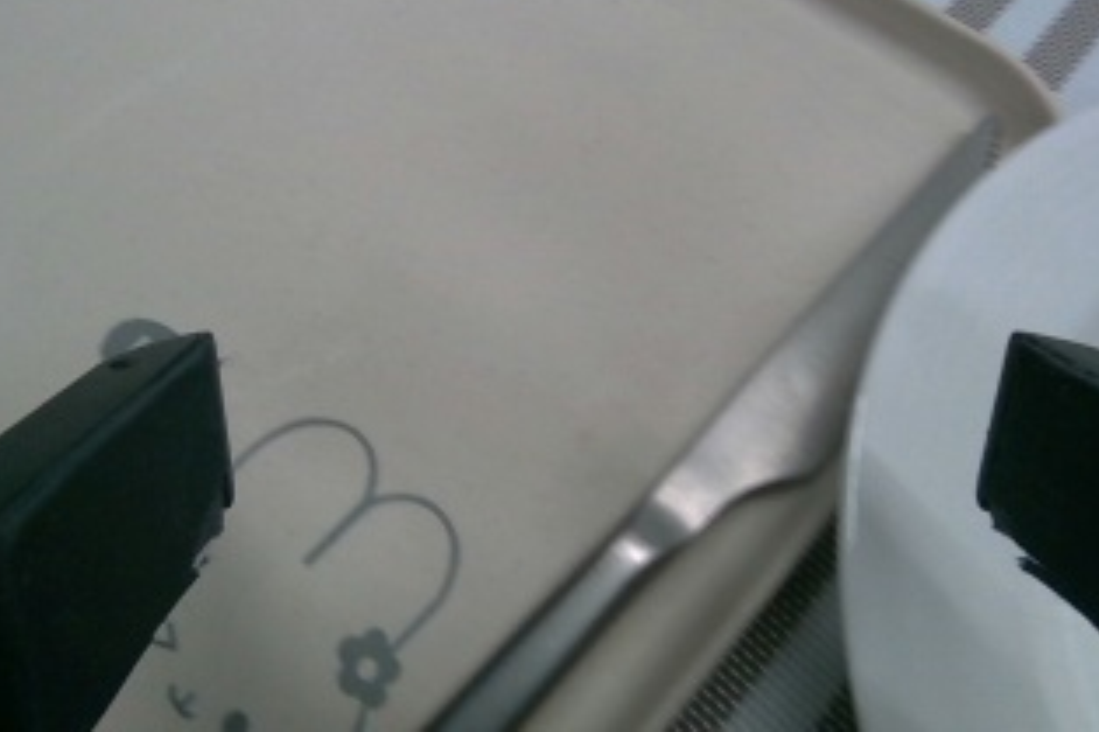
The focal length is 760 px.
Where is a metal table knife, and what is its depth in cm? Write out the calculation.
Location: (764, 443)
Endpoints: (712, 424), (780, 485)
Size in pixels = sqrt((780 - 712)**2 + (485 - 424)**2) = 91 px
Real size ~ 1.7 cm
Distance = focal length * real size / size in pixels = 760 * 1.7 / 91 = 14.2 cm
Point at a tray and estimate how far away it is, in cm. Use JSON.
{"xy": [474, 145], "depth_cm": 17.7}
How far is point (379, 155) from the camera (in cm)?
17.7
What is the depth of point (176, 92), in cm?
18.5
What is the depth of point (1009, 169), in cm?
13.4
